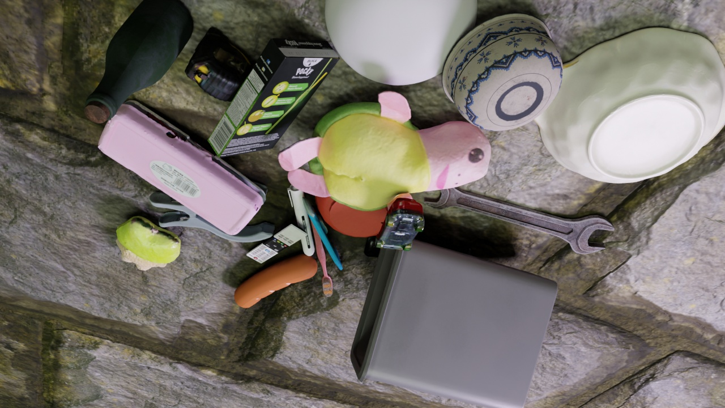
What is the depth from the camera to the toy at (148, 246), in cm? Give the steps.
Opposite edges: (115, 241), (180, 241)
True size across the line of sight ≈ 9.5 cm
Size in pixels = 180 - 115 = 65 px
Focal length ≈ 520 px
Distance from the camera = focal length × true size / size in pixels = 520 × 9.5 / 65 = 76.0 cm
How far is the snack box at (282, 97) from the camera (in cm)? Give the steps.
Opposite edges: (311, 40), (223, 157)
True size across the line of sight ≈ 15.4 cm
Size in pixels = √((311 - 223)² + (157 - 40)²) = 146 px
Distance from the camera = focal length × true size / size in pixels = 520 × 15.4 / 146 = 54.8 cm
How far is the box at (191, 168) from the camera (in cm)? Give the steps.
Opposite edges: (108, 120), (253, 216)
True size across the line of sight ≈ 21.3 cm
Size in pixels = √((253 - 108)² + (216 - 120)²) = 174 px
Distance from the camera = focal length × true size / size in pixels = 520 × 21.3 / 174 = 63.7 cm
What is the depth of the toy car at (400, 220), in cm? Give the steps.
Opposite edges: (400, 197), (400, 249)
True size across the line of sight ≈ 5.9 cm
Size in pixels = 249 - 197 = 52 px
Distance from the camera = focal length × true size / size in pixels = 520 × 5.9 / 52 = 59.0 cm
